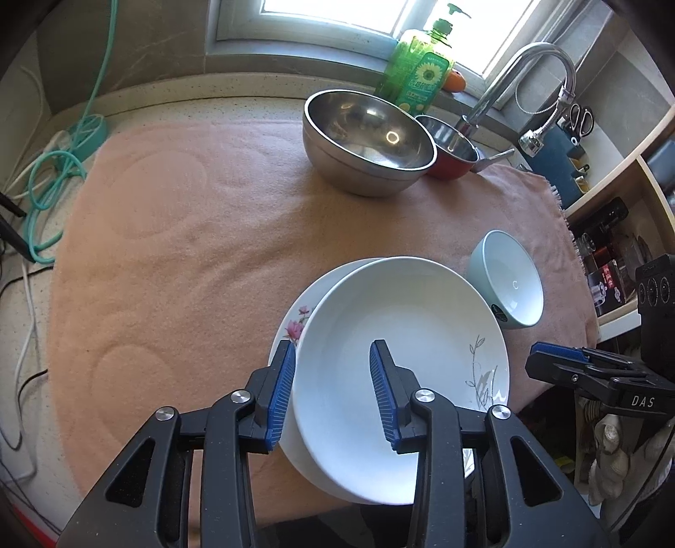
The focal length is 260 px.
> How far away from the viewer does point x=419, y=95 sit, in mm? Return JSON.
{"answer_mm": 333}
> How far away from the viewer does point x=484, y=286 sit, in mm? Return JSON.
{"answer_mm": 207}
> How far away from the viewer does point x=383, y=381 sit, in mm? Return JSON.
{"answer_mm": 91}
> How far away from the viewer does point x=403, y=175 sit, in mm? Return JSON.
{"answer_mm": 209}
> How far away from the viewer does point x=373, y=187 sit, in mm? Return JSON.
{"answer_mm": 225}
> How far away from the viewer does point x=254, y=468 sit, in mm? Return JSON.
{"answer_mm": 146}
